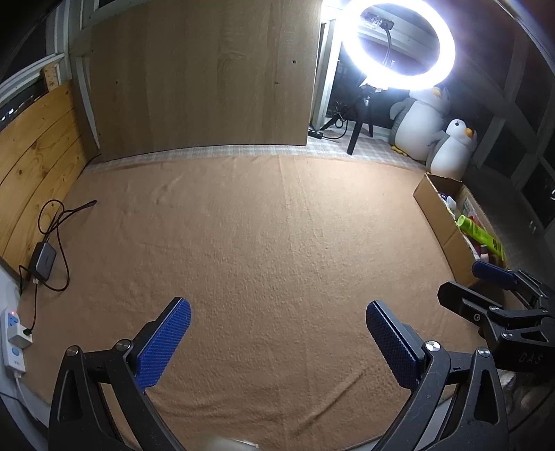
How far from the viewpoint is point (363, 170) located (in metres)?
0.449

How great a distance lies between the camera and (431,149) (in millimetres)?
457

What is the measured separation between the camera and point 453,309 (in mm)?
105

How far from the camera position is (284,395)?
18.9 cm

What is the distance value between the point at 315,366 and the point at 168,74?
0.583 meters

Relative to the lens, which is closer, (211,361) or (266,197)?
(211,361)

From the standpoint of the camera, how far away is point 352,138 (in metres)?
0.475

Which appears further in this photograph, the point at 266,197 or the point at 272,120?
the point at 272,120

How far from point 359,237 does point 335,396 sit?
9.40 inches

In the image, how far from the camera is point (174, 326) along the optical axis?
0.088 metres

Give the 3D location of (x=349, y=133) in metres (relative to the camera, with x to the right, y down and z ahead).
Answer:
(0.213, -0.315, 0.572)

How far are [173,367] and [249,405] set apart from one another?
0.317ft

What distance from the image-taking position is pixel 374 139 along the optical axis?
57.8 cm

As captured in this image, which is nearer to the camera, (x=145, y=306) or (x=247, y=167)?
(x=145, y=306)

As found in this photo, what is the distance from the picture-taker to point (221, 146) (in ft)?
1.498

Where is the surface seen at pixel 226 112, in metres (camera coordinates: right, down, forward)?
(-0.116, -0.276, 0.407)

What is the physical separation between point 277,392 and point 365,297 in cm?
16.9
